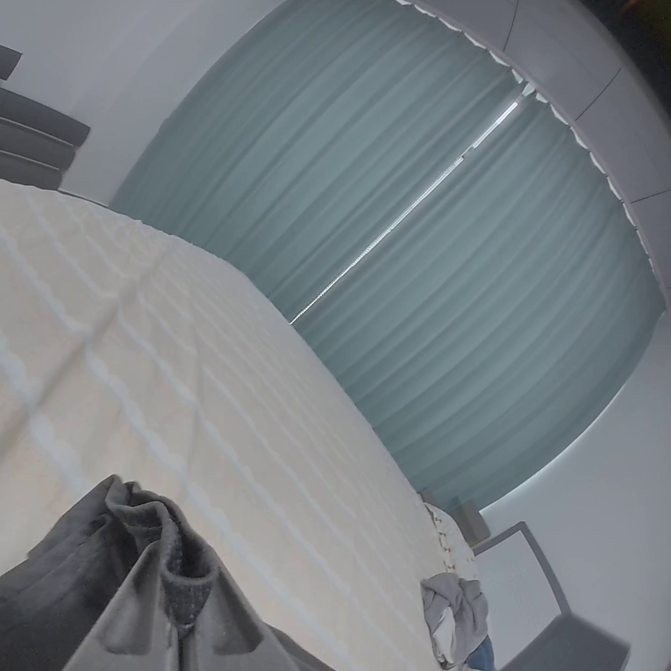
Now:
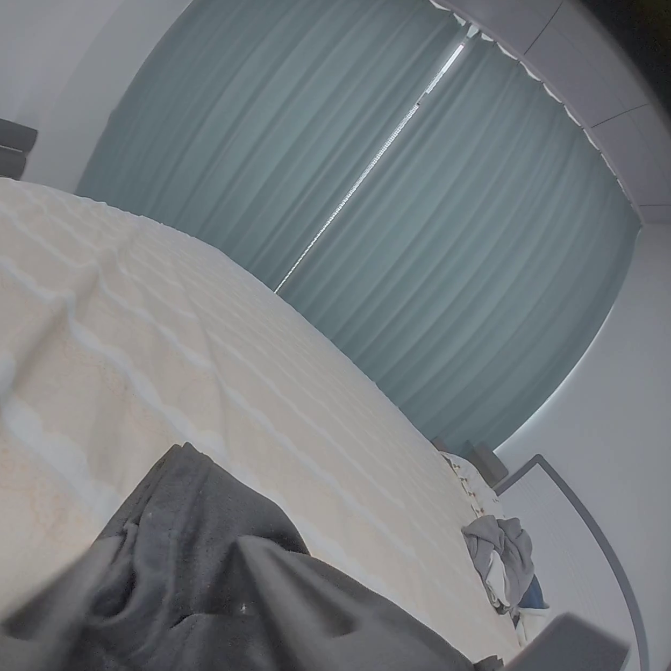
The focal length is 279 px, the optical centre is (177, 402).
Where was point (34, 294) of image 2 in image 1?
[61, 323]
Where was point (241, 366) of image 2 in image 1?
[225, 402]
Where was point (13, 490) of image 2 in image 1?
[30, 475]
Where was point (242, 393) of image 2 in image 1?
[217, 426]
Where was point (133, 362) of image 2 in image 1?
[130, 391]
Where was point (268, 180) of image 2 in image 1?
[304, 212]
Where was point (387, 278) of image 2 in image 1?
[403, 326]
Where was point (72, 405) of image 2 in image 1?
[78, 422]
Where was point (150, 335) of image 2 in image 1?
[150, 367]
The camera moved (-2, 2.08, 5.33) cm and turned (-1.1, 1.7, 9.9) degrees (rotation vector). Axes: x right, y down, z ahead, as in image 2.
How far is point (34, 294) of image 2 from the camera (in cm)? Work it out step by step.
Match in image 1: (61, 323)
Lens distortion: too large to triangulate
Estimated depth: about 17.7 cm
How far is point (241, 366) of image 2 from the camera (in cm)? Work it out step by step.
Match in image 1: (225, 402)
Lens distortion: small
Without the rotation = (225, 402) rotated by (1.1, -1.7, -9.9) degrees = (215, 389)
Parallax in x = 215 - 241 = -26 px
Pixels from centre = 215 - 177 = 38 px
Depth = (focal length * move right - pixels from centre * move ahead) / parallax = (279 * (-2) - 38 * 5.33) / (-26) = (-558 - 202.54) / (-26) = -760.54 / (-26) = 29.3 cm
